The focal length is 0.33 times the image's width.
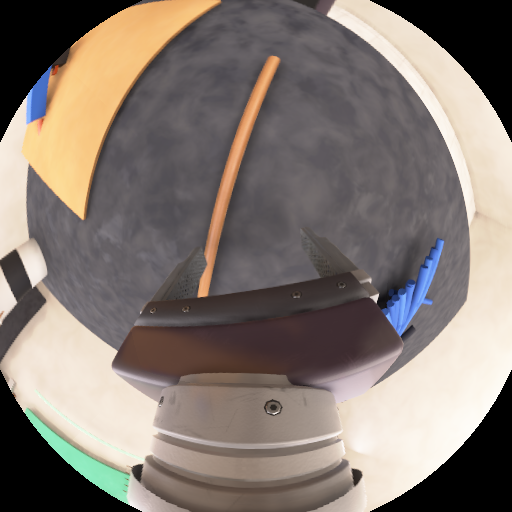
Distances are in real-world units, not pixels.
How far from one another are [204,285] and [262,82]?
28.0cm

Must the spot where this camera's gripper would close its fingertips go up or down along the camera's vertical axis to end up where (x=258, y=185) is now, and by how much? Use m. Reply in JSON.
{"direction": "up", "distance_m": 0.075}

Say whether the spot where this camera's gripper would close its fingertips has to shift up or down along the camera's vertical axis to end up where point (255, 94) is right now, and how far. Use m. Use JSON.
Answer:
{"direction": "up", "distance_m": 0.169}

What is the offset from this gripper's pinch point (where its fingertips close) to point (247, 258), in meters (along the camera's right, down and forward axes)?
(-0.007, 0.014, 0.050)

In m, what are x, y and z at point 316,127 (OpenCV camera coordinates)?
(0.074, -0.157, 0.155)

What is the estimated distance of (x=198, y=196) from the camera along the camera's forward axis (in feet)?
0.640

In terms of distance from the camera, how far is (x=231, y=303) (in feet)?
0.232

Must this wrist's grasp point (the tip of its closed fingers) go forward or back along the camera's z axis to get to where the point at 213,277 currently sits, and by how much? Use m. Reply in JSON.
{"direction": "forward", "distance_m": 0.064}

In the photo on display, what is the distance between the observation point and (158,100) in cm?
12.8

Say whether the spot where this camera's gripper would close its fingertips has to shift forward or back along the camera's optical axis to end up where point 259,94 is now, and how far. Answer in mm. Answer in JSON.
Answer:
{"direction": "back", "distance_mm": 59}

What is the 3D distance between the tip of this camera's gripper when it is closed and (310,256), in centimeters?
6.6

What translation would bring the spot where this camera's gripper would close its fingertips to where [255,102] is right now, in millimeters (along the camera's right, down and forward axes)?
(4, -159, -54)

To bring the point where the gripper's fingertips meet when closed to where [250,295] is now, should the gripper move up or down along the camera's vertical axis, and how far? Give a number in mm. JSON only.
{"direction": "down", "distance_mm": 28}

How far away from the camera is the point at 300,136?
0.162 m

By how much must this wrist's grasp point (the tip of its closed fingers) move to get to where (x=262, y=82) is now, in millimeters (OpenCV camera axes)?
(12, -186, -67)

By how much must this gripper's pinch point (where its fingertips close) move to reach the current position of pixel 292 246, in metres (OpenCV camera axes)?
(0.055, -0.003, 0.042)

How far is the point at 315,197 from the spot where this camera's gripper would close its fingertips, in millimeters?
104

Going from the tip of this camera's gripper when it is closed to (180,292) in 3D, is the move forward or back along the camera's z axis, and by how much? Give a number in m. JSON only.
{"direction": "back", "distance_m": 0.065}
